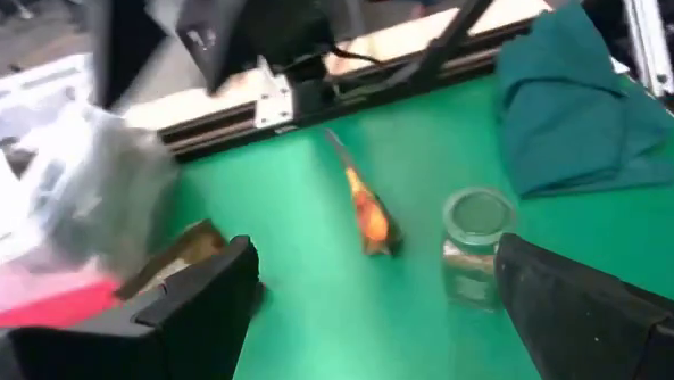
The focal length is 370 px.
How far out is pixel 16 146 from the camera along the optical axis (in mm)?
270

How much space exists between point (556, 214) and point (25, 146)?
40.7 cm

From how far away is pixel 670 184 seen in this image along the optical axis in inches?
10.68

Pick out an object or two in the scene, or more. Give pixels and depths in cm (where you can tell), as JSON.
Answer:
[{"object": "green-lidded jar", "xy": [473, 244], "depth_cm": 18.2}, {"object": "brownish sachet", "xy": [368, 214]}]

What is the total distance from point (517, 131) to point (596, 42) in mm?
109

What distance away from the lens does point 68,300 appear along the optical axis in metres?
0.279

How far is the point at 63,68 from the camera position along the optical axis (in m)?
0.328

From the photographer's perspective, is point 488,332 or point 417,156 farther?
point 417,156

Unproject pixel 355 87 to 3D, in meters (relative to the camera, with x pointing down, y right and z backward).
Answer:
(-0.112, 0.020, -0.401)

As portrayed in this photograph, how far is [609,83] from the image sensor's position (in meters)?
0.312

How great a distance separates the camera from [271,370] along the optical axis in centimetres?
27.3

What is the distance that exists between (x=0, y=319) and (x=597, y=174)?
0.453 metres

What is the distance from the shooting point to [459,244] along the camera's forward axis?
0.187 metres

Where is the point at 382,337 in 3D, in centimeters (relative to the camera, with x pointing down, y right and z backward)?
(10.7, 3.3, -26.5)

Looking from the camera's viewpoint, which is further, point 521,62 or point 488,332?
point 521,62

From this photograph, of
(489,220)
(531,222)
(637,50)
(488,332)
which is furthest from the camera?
(637,50)

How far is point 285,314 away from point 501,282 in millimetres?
224

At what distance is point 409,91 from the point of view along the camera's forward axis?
1.272ft
